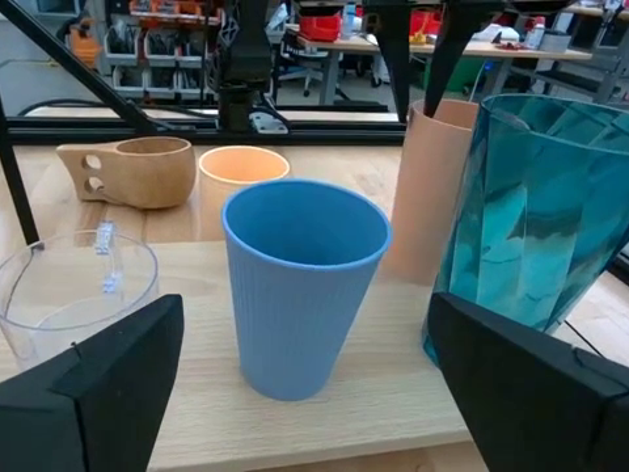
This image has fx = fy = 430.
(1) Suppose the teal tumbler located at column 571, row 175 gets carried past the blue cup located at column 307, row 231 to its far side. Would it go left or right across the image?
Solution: left
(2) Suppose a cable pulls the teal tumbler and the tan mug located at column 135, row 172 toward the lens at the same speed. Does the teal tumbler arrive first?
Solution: yes
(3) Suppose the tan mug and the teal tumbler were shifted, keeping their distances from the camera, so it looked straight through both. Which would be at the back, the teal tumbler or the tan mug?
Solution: the tan mug
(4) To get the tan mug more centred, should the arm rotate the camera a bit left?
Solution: yes
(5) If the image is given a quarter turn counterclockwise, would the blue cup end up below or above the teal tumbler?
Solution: below
